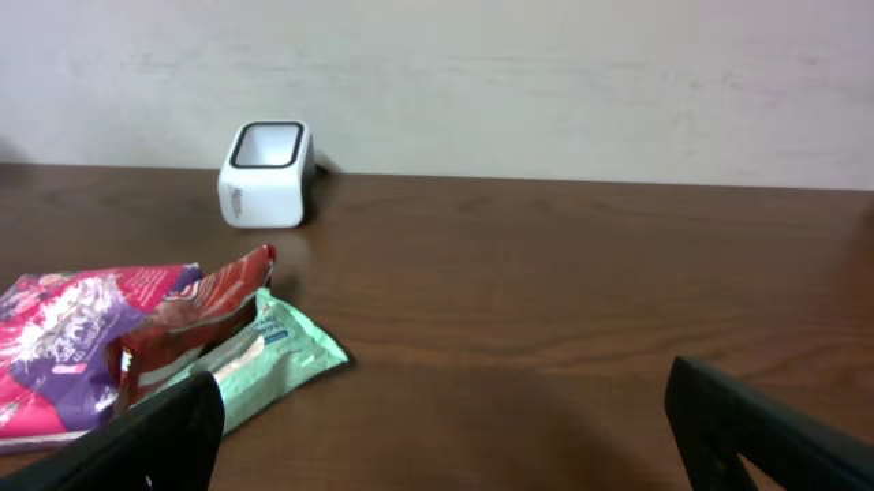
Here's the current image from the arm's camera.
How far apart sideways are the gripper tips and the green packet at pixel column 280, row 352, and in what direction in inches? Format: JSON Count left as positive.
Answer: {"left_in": 3.8}
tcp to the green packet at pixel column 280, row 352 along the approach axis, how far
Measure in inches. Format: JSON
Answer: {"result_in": 5.9}
